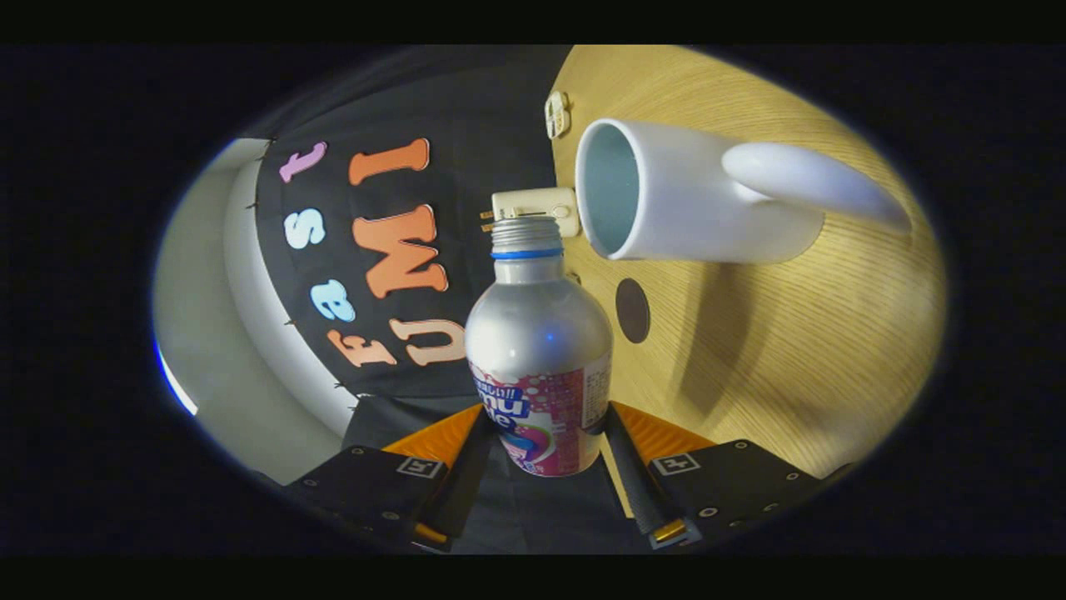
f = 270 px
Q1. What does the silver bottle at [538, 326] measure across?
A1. ~2.4 inches

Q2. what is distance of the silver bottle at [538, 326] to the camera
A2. ~3.9 inches

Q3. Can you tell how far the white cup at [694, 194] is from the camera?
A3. ~2.6 inches

